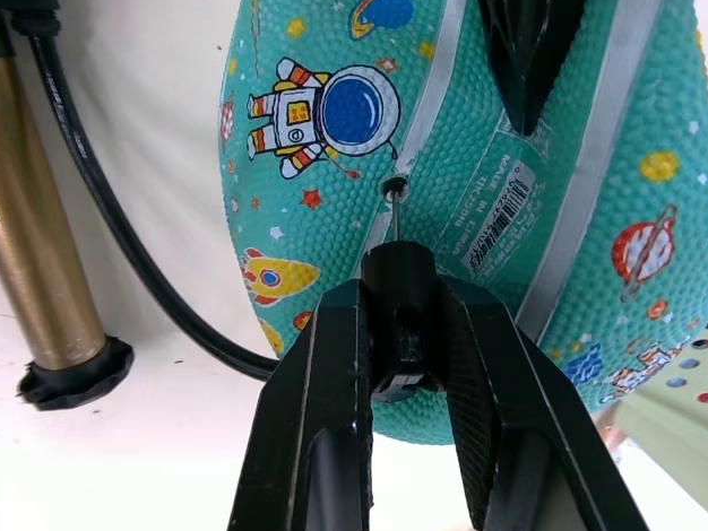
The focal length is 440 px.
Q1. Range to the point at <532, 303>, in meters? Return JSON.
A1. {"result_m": 0.093}

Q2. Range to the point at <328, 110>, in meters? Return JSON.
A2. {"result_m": 0.108}

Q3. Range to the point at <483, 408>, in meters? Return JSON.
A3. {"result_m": 0.065}

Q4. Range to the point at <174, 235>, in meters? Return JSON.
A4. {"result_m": 0.210}

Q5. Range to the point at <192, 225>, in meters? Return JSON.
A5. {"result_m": 0.211}

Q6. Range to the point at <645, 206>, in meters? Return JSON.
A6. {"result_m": 0.079}

